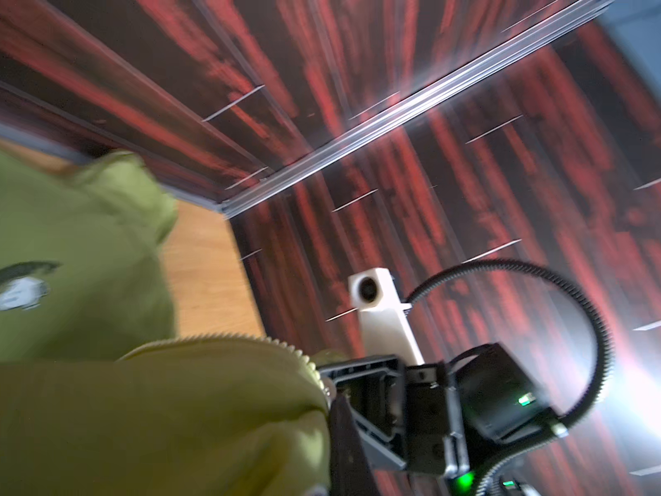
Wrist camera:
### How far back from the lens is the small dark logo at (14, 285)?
0.246 meters.

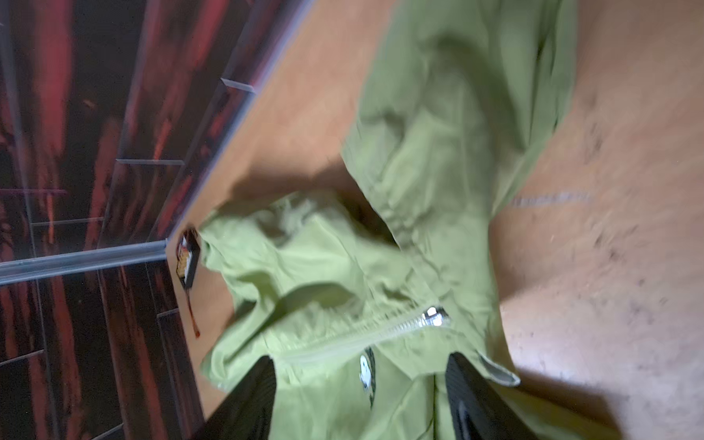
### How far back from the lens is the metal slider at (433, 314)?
0.194 meters.

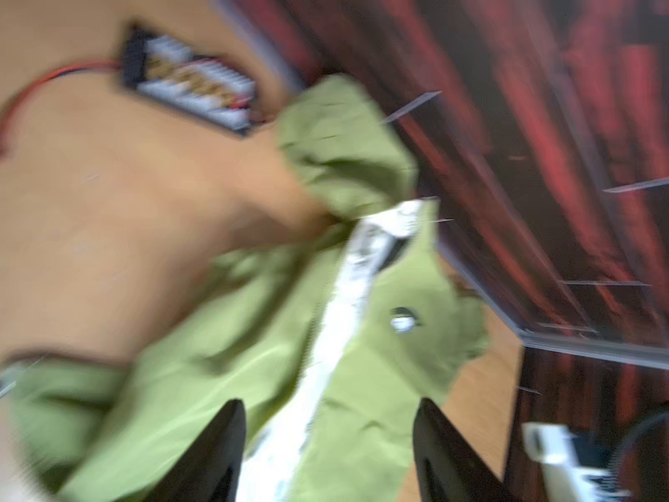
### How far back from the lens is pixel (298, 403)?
0.302 meters.

